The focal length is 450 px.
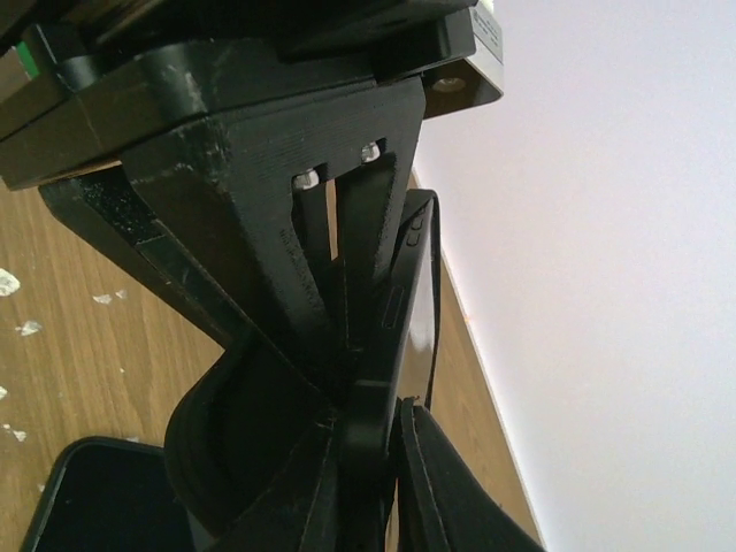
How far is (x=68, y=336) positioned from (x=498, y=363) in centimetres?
45.0

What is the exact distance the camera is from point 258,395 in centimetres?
9.9

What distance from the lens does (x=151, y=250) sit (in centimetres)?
8.8

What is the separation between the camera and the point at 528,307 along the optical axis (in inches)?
20.41

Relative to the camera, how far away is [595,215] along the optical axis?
462 mm

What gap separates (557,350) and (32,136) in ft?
1.680

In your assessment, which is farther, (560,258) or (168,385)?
(560,258)

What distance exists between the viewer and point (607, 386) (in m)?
0.467

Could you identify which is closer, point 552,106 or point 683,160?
point 683,160

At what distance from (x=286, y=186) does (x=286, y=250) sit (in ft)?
0.035

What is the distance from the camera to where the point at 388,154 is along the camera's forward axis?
0.328 feet

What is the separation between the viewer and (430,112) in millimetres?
159

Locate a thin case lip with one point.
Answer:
[434, 277]

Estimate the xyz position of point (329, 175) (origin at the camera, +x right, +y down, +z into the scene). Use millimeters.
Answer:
(-7, -18, 80)

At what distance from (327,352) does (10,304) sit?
0.730ft

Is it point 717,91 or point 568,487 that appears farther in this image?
point 568,487

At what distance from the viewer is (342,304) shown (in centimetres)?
11.2

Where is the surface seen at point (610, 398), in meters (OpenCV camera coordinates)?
(0.251, 0.126, 0.466)
